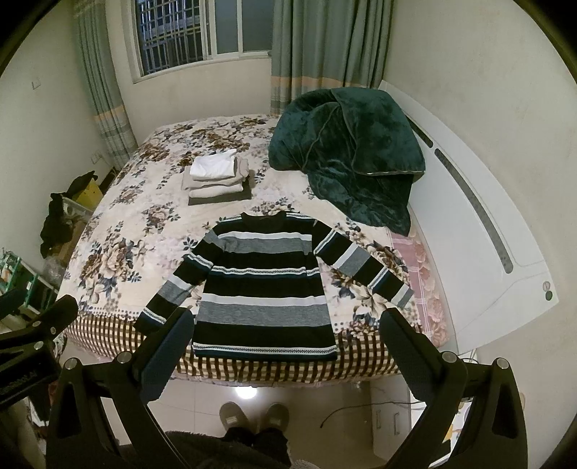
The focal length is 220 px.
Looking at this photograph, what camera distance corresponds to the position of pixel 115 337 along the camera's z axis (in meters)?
0.563

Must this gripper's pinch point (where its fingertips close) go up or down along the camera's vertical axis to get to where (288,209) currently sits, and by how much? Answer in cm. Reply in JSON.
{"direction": "up", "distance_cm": 18.9}

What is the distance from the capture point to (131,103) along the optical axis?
1375 millimetres

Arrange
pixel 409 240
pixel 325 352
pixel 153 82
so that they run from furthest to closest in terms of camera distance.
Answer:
pixel 153 82, pixel 409 240, pixel 325 352

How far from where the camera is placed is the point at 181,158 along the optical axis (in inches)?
46.08

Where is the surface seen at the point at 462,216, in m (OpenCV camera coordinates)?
(0.706, -0.115, 0.691)

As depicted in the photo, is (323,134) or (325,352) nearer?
(325,352)

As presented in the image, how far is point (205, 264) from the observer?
765mm

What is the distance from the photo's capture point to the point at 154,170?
3.644 ft

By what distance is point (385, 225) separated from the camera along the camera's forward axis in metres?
0.935

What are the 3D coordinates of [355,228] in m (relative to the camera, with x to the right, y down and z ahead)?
(0.282, -0.068, 0.909)

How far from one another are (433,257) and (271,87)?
1.643 metres

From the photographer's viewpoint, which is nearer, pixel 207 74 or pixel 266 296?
pixel 266 296

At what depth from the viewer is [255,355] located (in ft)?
1.962

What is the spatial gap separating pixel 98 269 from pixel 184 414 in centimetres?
81.1

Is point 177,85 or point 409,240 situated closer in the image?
point 409,240

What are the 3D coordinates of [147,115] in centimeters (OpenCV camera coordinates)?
(-135.3, -123.4, 152.7)

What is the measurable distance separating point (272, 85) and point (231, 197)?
1.136 m

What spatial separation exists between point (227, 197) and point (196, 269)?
1.219 ft

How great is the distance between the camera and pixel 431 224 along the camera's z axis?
888 millimetres

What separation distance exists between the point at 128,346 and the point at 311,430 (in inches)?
35.02

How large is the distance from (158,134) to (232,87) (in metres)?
0.720

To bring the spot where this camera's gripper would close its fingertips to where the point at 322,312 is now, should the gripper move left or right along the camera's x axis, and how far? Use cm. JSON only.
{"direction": "right", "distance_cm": 10.9}

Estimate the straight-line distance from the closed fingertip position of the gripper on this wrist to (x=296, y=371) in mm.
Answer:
574

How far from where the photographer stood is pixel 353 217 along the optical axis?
3.087 feet

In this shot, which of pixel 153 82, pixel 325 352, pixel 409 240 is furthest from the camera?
pixel 153 82

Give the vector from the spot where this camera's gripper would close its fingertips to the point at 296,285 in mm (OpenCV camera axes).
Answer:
(24, 100, 615)
